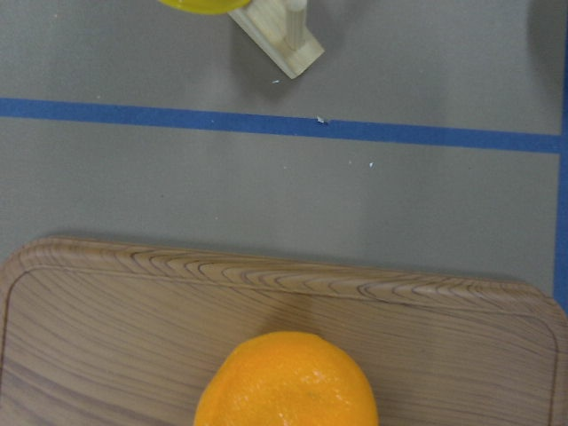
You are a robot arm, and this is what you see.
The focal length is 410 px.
[request] what depth is the board at <106, 320> at
Give it in mm. Answer in JSON.
[reply] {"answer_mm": 205}
[request] In three-dimensional space, how far apart are pixel <266, 325> and pixel <200, 392> (mm)? Answer in JSON.
[reply] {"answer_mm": 47}
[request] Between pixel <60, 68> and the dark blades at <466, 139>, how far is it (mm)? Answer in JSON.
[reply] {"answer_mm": null}
[request] What is the Euclidean distance between pixel <558, 121> and pixel <92, 238> (mm)? Answer in JSON.
[reply] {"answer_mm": 258}
